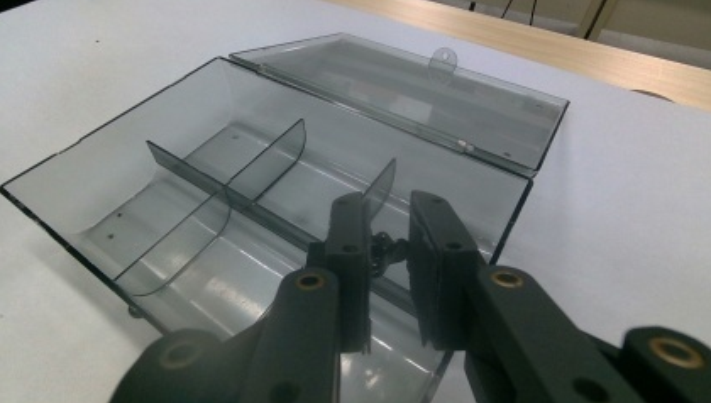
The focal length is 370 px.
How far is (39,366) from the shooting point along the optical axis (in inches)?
5.80

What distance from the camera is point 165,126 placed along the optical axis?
0.200 m

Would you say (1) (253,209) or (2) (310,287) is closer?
(2) (310,287)

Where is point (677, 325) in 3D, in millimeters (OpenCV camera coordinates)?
(135, 52, 153)

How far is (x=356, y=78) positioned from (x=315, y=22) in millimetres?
98

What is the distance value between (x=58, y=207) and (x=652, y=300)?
271 millimetres

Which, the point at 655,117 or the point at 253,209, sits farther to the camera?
the point at 655,117

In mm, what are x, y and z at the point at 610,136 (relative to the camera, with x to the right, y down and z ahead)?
(158, -40, 227)

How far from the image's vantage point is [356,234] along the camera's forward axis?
0.275 ft

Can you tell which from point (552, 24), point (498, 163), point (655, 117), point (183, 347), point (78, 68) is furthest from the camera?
point (552, 24)

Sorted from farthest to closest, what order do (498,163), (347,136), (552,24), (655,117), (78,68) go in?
(552,24) > (78,68) > (655,117) > (347,136) > (498,163)

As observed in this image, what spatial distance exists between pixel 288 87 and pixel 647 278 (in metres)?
0.198

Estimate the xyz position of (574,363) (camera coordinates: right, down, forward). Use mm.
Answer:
(30, 22, 49)

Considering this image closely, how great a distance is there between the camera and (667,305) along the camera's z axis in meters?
0.158

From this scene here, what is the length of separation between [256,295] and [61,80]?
0.252m

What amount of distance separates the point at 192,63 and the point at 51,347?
0.217m

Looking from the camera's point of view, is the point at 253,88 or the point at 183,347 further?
the point at 253,88

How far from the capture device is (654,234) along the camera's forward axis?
18.1 centimetres

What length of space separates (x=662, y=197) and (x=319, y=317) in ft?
0.717

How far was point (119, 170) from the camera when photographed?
188mm

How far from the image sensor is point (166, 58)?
0.962ft

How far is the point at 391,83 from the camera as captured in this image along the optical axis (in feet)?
0.863

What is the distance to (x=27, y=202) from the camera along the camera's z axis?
157mm
